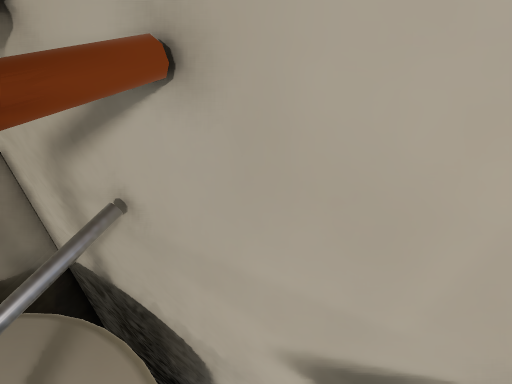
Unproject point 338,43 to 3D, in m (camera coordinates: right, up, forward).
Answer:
(0.030, 0.055, 0.102)

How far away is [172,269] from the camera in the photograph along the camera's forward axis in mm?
297

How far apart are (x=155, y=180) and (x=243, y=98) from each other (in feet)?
0.39

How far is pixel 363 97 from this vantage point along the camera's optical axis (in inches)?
4.21

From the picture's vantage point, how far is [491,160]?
0.315 ft

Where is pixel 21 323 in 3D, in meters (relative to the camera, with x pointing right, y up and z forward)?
(-0.305, -0.171, 0.360)

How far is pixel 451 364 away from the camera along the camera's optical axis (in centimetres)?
15.7

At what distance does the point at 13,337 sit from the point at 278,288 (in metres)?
0.36

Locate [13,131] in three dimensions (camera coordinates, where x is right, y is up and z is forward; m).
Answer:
(-0.289, 0.072, 0.331)

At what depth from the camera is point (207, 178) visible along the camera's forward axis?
18.4cm

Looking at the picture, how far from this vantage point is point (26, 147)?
0.34m

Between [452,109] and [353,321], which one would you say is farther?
[353,321]

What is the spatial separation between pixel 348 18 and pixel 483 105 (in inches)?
2.08

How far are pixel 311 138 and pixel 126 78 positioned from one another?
8.6cm

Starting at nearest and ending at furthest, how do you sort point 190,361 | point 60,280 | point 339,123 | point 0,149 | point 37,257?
point 339,123 → point 0,149 → point 190,361 → point 37,257 → point 60,280

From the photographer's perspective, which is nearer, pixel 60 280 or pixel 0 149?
pixel 0 149

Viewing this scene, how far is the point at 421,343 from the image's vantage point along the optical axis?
0.526 feet

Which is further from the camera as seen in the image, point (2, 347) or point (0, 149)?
point (0, 149)

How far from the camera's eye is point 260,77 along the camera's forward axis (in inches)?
4.93

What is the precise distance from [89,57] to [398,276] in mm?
172

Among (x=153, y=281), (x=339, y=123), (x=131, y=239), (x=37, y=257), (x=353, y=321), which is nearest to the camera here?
(x=339, y=123)

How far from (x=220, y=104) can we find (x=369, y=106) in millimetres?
74

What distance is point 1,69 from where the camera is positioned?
88 millimetres
